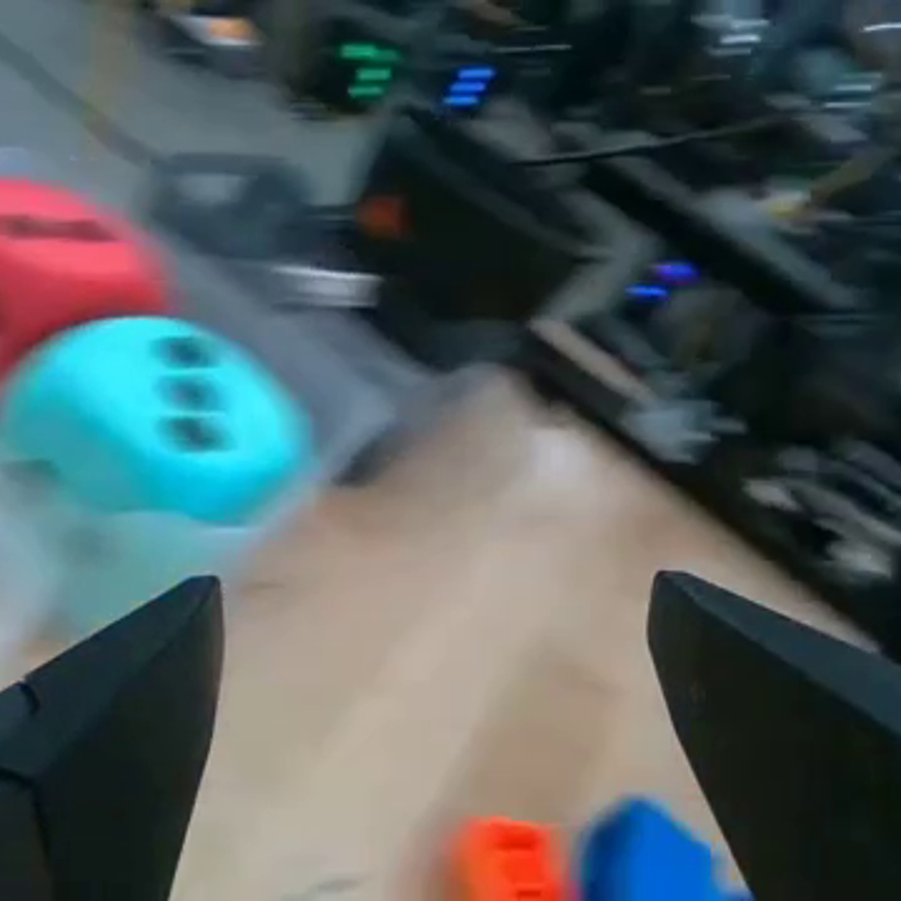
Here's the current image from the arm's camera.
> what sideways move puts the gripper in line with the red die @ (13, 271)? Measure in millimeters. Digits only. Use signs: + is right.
-128
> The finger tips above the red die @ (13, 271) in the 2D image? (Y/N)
N
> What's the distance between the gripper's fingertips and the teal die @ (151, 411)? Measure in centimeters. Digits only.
16.3
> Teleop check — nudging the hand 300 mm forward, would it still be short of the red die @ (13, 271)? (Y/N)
N
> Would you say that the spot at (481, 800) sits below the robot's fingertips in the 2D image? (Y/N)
Y
